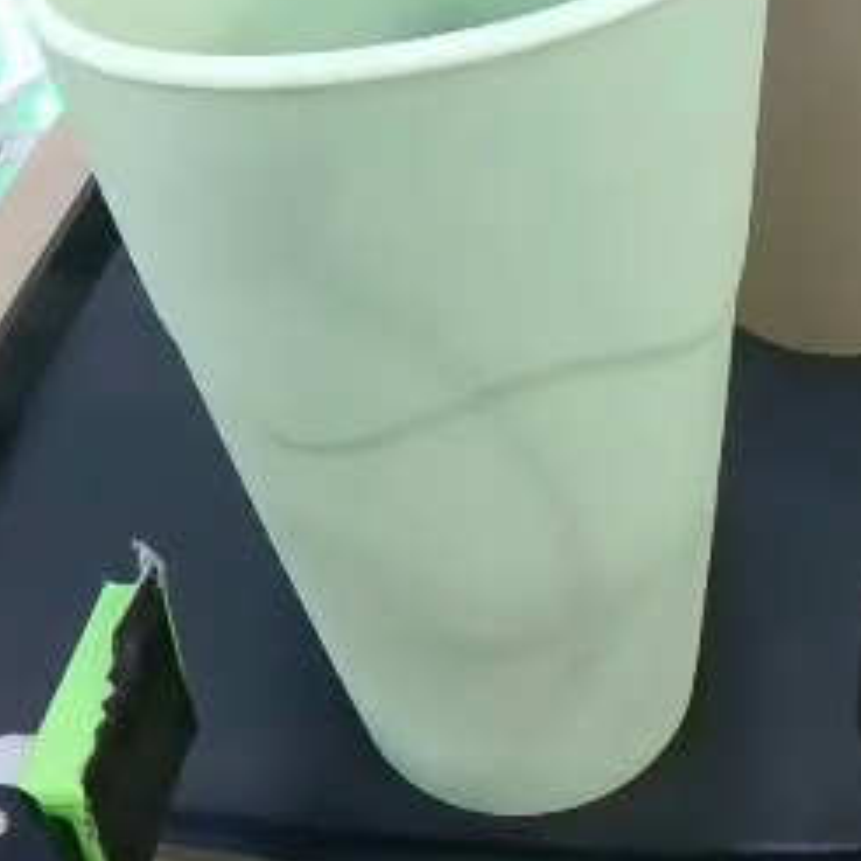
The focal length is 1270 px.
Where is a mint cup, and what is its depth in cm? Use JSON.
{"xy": [404, 257], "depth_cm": 11.9}
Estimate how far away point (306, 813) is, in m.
0.215
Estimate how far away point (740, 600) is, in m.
0.242
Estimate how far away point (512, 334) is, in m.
0.129
